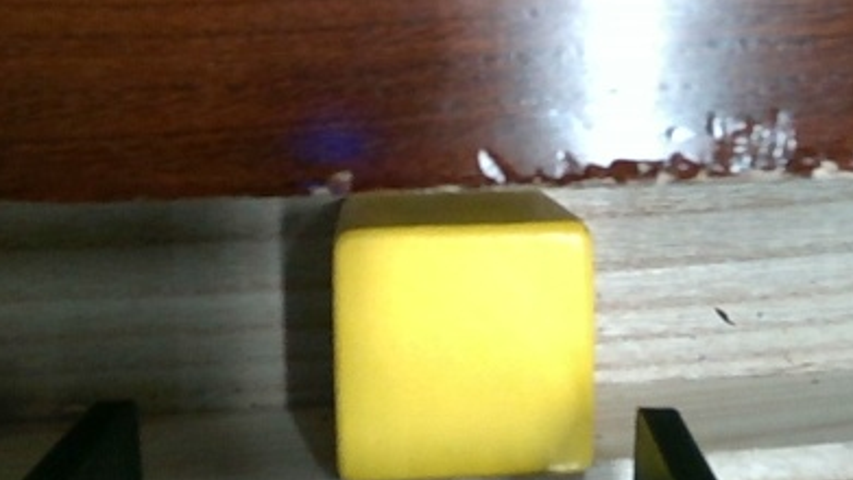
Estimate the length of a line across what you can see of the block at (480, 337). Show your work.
True span ≈ 5.3 cm
Edges: (332, 337), (594, 337)
Span in pixels = 594 − 332 = 262 px
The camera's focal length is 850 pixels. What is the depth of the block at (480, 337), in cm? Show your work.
Depth = focal length × true span / span in pixels = 850 × 5.3 / 262 = 17.2 cm
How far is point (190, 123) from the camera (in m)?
0.118
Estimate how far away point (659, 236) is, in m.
0.218
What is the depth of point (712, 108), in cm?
12.4
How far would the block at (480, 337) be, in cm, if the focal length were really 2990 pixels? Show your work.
Depth = focal length × true span / span in pixels = 2990 × 5.3 / 262 = 60.5 cm
